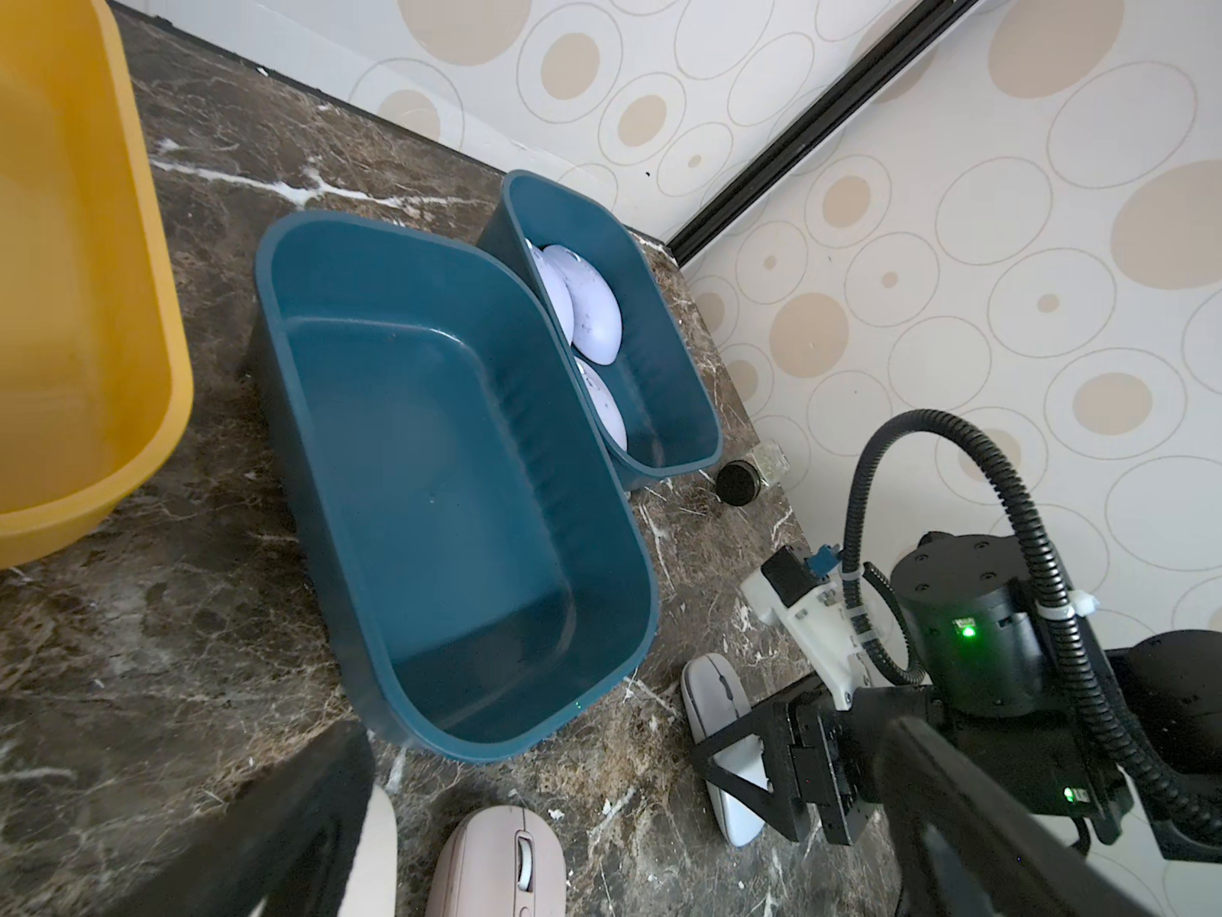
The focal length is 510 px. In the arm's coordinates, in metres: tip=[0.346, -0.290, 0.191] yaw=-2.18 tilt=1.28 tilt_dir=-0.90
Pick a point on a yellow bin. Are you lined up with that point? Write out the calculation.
Yellow bin: pixel (44, 390)
Going straight down, the gripper lands at: (300, 831)
Error right in the image ~ -0.138 m
Error up in the image ~ 0.119 m
Image right, in the arm's axes = (cos(yaw), sin(yaw)) = (cos(-2.18), sin(-2.18)) = (-0.572, -0.820)
Image up, in the arm's axes = (-sin(yaw), cos(yaw)) = (0.820, -0.572)
Move = error right * image right + error up * image up = -0.138 * (-0.572, -0.820) + 0.119 * (0.820, -0.572) = (0.177, 0.045) m
Target = tip + move = (0.346, -0.290) + (0.177, 0.045) = (0.523, -0.245) m
Length of the move = sqrt(0.177**2 + 0.045**2) = 0.183 m
Lined up (within 0.02 m)? 0.183 >= 0.02, so no
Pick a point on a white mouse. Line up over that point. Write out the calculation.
White mouse: pixel (594, 303)
Going straight down, the gripper lands at: (300, 831)
Error right in the image ~ 0.093 m
Error up in the image ~ 0.358 m
Image right, in the arm's axes = (cos(yaw), sin(yaw)) = (cos(-2.18), sin(-2.18)) = (-0.572, -0.820)
Image up, in the arm's axes = (-sin(yaw), cos(yaw)) = (0.820, -0.572)
Move = error right * image right + error up * image up = 0.093 * (-0.572, -0.820) + 0.358 * (0.820, -0.572) = (0.240, -0.281) m
Target = tip + move = (0.346, -0.290) + (0.240, -0.281) = (0.586, -0.571) m
Length of the move = sqrt(0.240**2 + (-0.281)**2) = 0.370 m
Lined up before moving (within 0.02 m)? 0.370 >= 0.02, so no
